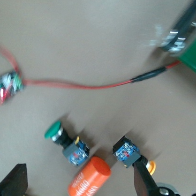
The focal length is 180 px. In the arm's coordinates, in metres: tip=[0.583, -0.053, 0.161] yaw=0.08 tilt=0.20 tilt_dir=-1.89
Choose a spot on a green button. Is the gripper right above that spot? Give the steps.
Green button: pixel (61, 136)
Going straight down, the gripper lands at: (94, 106)
Gap right in the image ≈ -0.059 m
Gap up in the image ≈ -0.047 m
Image right, in the arm's axes = (cos(yaw), sin(yaw)) = (cos(0.08), sin(0.08)) = (0.997, 0.080)
Image up, in the arm's axes = (-sin(yaw), cos(yaw)) = (-0.080, 0.997)
Move = gap right × image right + gap up × image up = -0.059 × (0.997, 0.080) + (-0.047) × (-0.080, 0.997) = (-0.055, -0.052) m
New position = tip + move = (0.583, -0.053) + (-0.055, -0.052) = (0.528, -0.105) m
Length of the move = √((-0.055)² + (-0.052)²) = 0.076 m
Lined up (within 0.02 m)? 0.076 ≥ 0.02, so no
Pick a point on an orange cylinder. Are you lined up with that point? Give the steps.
Orange cylinder: pixel (89, 180)
Going straight down, the gripper lands at: (94, 106)
Gap right in the image ≈ -0.009 m
Gap up in the image ≈ -0.125 m
Image right, in the arm's axes = (cos(yaw), sin(yaw)) = (cos(0.08), sin(0.08)) = (0.997, 0.080)
Image up, in the arm's axes = (-sin(yaw), cos(yaw)) = (-0.080, 0.997)
Move = gap right × image right + gap up × image up = -0.009 × (0.997, 0.080) + (-0.125) × (-0.080, 0.997) = (0.001, -0.125) m
New position = tip + move = (0.583, -0.053) + (0.001, -0.125) = (0.584, -0.178) m
Length of the move = √(0.001² + (-0.125)²) = 0.125 m
Lined up (within 0.02 m)? 0.125 ≥ 0.02, so no
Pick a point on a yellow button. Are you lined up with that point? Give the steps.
Yellow button: pixel (131, 153)
Going straight down, the gripper lands at: (94, 106)
Gap right in the image ≈ 0.065 m
Gap up in the image ≈ -0.076 m
Image right, in the arm's axes = (cos(yaw), sin(yaw)) = (cos(0.08), sin(0.08)) = (0.997, 0.080)
Image up, in the arm's axes = (-sin(yaw), cos(yaw)) = (-0.080, 0.997)
Move = gap right × image right + gap up × image up = 0.065 × (0.997, 0.080) + (-0.076) × (-0.080, 0.997) = (0.071, -0.071) m
New position = tip + move = (0.583, -0.053) + (0.071, -0.071) = (0.654, -0.124) m
Length of the move = √(0.071² + (-0.071)²) = 0.100 m
Lined up (within 0.02 m)? 0.100 ≥ 0.02, so no
